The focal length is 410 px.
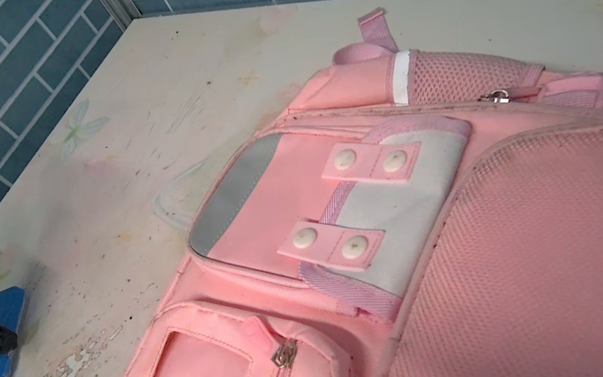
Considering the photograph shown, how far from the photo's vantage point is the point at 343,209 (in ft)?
0.809

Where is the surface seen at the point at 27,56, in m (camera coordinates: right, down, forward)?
(-0.420, -0.184, 0.636)

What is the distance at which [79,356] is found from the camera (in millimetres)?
352

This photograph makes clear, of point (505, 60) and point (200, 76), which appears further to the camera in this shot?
point (200, 76)

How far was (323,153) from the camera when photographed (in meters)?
0.287

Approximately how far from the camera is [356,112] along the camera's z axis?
30.6cm

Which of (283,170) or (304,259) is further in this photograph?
(283,170)

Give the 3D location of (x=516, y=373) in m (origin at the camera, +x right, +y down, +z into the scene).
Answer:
(0.078, 0.063, 0.148)

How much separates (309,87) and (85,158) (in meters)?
0.358

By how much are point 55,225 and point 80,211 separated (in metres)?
0.040

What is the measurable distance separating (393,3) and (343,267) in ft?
1.096

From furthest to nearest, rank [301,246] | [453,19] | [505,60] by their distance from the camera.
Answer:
[453,19], [505,60], [301,246]

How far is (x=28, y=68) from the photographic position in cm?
63.8

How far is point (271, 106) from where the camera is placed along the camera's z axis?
45.1cm

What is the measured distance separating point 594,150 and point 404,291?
9.8cm

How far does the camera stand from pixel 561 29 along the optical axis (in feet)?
1.208

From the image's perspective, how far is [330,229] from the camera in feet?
0.784

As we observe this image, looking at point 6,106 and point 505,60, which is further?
point 6,106

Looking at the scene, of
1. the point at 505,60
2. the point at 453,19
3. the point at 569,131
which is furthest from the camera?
the point at 453,19

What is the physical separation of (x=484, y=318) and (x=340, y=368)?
0.209 ft

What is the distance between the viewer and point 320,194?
263 millimetres

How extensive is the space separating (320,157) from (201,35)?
39.4 centimetres

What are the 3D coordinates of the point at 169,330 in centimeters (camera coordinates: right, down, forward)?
(-8.6, 8.7, 25.3)
